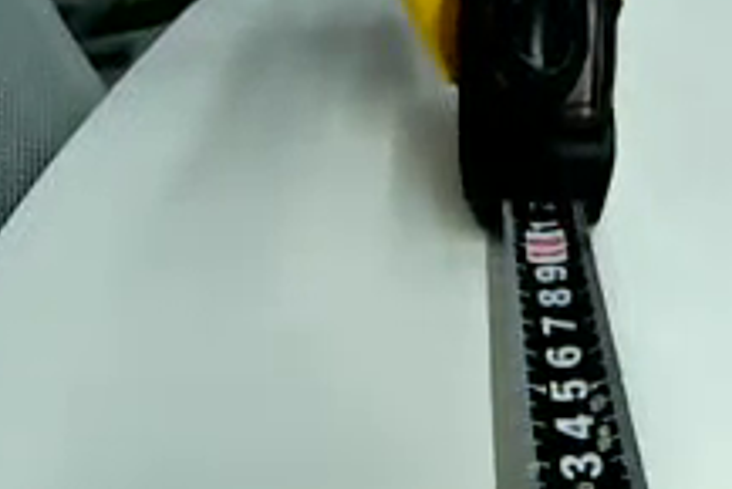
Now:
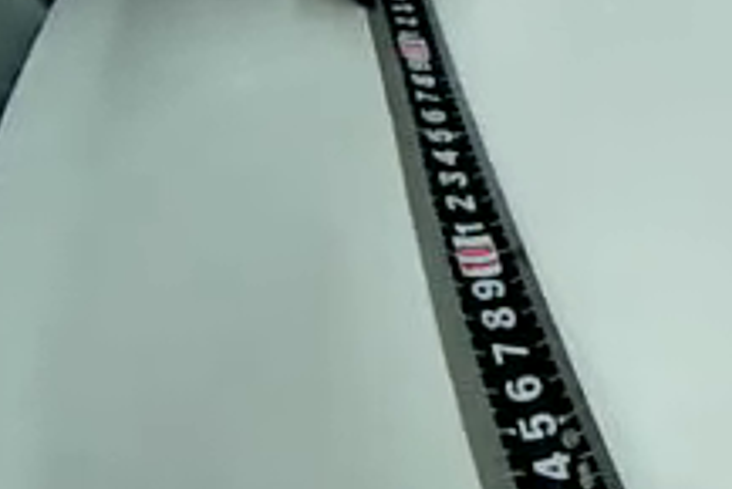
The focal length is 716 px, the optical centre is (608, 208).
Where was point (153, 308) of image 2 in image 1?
out of view
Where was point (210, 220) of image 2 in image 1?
out of view
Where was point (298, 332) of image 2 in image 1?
out of view
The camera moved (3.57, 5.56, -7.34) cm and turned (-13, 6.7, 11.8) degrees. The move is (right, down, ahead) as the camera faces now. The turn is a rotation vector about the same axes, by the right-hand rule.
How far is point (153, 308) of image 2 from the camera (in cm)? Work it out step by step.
In image 1: out of view, so can't triangulate
Depth ≈ 18.1 cm
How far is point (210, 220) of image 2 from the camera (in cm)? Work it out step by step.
In image 1: out of view, so can't triangulate
Depth ≈ 20.4 cm
